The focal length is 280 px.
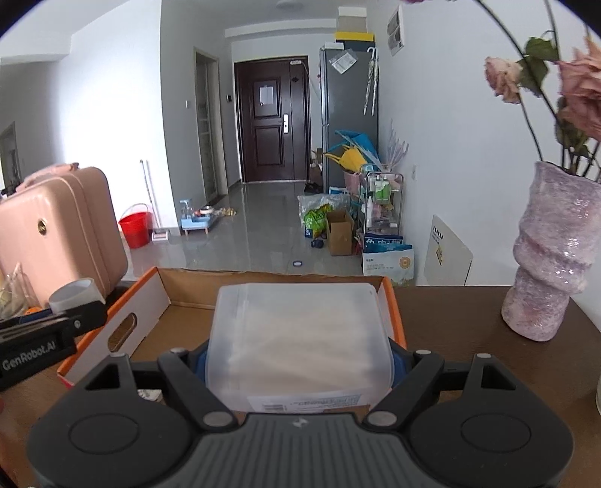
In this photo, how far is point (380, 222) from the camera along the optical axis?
1.814 m

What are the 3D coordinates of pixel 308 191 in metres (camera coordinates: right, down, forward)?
(0.096, -1.049, 3.587)

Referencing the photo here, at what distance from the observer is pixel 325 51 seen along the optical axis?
2021 mm

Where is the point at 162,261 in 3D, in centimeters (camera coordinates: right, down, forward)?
(-121.5, -8.9, 222.5)

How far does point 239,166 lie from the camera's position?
4303 millimetres

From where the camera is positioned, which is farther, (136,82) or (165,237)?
(165,237)

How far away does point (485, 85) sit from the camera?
0.602 meters

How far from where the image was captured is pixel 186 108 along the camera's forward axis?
2408mm

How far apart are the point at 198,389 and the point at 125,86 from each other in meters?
2.977

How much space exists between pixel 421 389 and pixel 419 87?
1.669 m

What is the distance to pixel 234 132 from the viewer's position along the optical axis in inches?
154.27

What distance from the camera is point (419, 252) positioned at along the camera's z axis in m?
1.421

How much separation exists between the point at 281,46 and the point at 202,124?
1835mm

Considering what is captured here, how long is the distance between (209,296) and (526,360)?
446 millimetres

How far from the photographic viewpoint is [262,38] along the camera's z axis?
123.27 inches

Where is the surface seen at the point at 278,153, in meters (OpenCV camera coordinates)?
(-0.362, -1.881, 4.178)

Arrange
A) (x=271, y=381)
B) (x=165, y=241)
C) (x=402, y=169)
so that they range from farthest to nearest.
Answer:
(x=165, y=241) → (x=402, y=169) → (x=271, y=381)

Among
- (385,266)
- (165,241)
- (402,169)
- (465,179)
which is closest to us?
(465,179)

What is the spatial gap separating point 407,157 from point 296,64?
311.9 cm

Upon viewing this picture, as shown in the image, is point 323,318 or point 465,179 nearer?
point 323,318

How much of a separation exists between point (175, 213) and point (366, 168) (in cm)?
182.6

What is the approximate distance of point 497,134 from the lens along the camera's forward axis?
61.6 centimetres

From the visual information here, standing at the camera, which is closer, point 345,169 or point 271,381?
point 271,381
